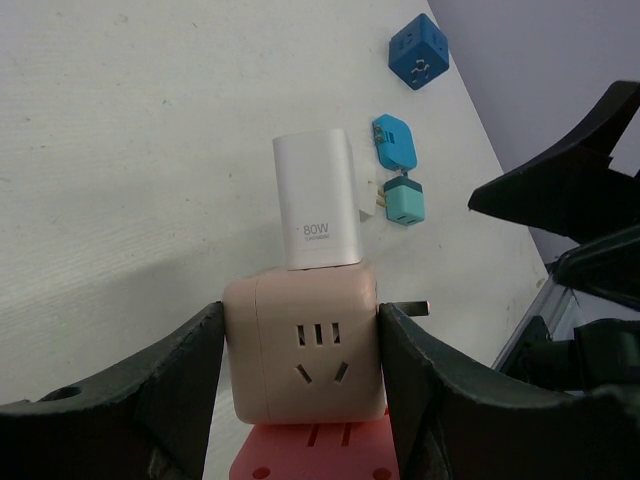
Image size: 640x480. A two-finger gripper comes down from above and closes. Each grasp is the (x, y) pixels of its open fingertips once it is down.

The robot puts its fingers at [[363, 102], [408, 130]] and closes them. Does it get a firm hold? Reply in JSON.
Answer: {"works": false, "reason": "slips"}

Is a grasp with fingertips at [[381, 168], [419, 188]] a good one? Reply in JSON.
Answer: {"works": false, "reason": "slips"}

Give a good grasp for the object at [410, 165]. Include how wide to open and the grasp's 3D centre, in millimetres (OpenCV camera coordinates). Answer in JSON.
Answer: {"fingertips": [[373, 149], [412, 171]], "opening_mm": 70, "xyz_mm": [80, -97, 462]}

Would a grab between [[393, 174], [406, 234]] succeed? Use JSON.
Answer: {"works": true}

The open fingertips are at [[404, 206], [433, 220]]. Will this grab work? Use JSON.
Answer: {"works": false, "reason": "finger_hits_object"}

